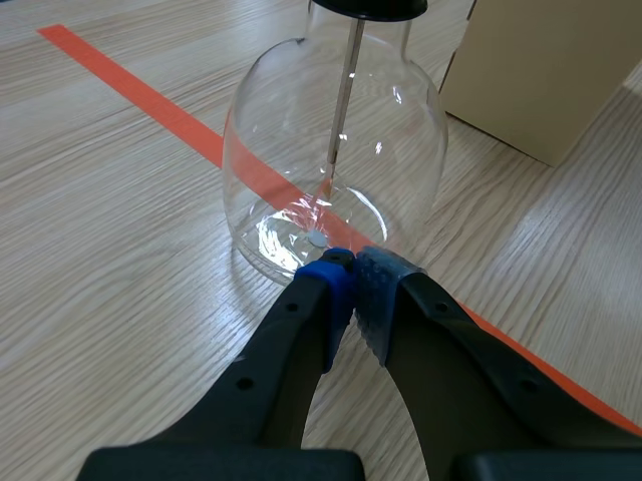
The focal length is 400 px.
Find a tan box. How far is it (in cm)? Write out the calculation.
Position in the image: (538, 65)
Endpoints: (470, 17), (613, 92)
Size in pixels = √((613 - 470)² + (92 - 17)²) = 161 px
Physical size ≈ 9.6 cm
Distance from the camera = focal length · physical size / size in pixels = 400 · 9.6 / 161 = 23.9 cm
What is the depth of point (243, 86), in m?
0.146
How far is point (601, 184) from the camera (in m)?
0.262
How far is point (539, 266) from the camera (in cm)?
21.3
